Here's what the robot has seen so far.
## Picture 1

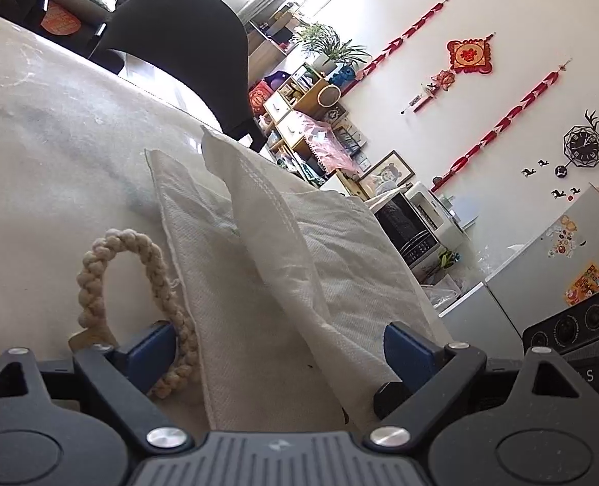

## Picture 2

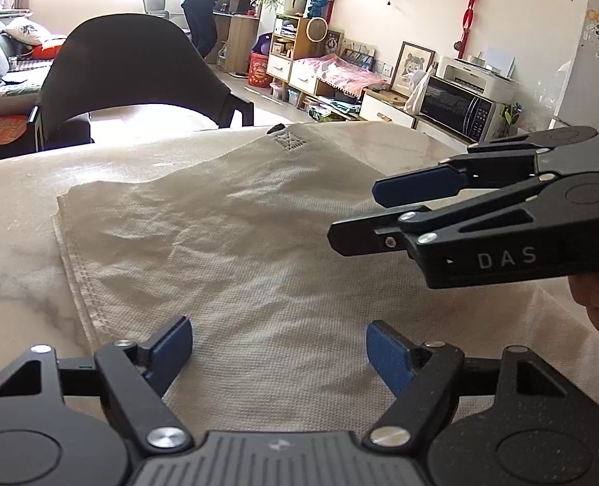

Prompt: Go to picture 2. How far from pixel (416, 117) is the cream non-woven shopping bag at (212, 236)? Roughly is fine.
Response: The vector from the cream non-woven shopping bag at (212, 236) to pixel (416, 117) has a length of 7 ft.

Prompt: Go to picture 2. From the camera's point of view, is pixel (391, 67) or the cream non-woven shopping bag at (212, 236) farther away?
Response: Out of the cream non-woven shopping bag at (212, 236) and pixel (391, 67), the one further from the camera is pixel (391, 67).

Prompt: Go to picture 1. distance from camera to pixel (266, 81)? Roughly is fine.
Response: Pixel (266, 81) lies at roughly 12 ft from the camera.

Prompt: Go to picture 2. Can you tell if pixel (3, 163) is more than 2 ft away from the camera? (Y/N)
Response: N

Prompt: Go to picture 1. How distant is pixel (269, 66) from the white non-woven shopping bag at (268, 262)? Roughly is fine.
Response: The vector from the white non-woven shopping bag at (268, 262) to pixel (269, 66) has a length of 14 ft.

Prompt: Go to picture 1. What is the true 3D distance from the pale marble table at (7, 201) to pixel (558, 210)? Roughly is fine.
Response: The estimated distance from pixel (558, 210) to the pale marble table at (7, 201) is 8 ft.

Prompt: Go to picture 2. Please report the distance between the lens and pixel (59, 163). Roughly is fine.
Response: The scene depth at pixel (59, 163) is 1 ft.

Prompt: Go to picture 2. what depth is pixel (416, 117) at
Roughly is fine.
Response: The camera is separated from pixel (416, 117) by 7 ft.

